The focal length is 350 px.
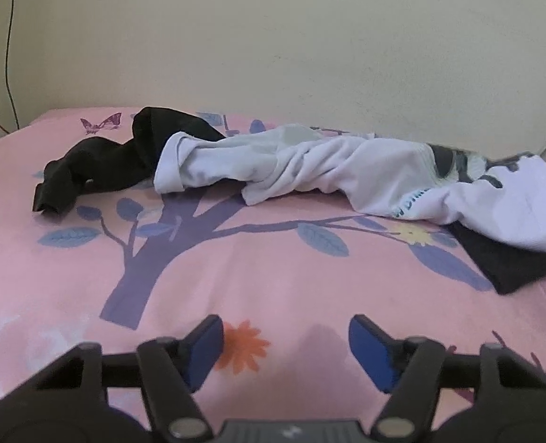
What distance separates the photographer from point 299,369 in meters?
0.143

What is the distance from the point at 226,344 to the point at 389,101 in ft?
1.164

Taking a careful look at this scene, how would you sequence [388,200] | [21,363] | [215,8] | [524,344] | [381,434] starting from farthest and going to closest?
[215,8] > [388,200] > [524,344] > [21,363] > [381,434]

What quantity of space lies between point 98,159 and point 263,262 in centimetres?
15.0

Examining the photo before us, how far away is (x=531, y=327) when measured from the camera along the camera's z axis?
18.0 centimetres

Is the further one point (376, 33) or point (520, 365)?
point (376, 33)

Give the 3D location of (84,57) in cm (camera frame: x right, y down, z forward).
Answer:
(-24.4, -21.4, 37.0)

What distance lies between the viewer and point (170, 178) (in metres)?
0.249

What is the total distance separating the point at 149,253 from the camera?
203 millimetres

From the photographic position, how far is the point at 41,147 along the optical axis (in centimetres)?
33.8

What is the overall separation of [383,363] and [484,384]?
4.2cm

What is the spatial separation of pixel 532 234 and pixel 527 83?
0.833 feet

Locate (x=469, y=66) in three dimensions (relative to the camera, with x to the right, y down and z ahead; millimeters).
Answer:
(239, -197, 356)

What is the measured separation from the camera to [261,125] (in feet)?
1.382

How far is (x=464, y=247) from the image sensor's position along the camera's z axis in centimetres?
26.3

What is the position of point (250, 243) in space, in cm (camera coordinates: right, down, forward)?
(-1.4, 1.4, 22.4)

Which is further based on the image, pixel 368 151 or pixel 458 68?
pixel 458 68

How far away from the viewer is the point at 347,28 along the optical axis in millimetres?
353

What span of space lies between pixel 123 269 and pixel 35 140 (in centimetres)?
29.8

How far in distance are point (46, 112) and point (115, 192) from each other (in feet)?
0.907

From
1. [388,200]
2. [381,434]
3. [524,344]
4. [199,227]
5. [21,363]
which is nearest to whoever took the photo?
[381,434]

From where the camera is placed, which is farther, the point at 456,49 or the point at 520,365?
the point at 456,49

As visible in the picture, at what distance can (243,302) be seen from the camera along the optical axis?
177 mm
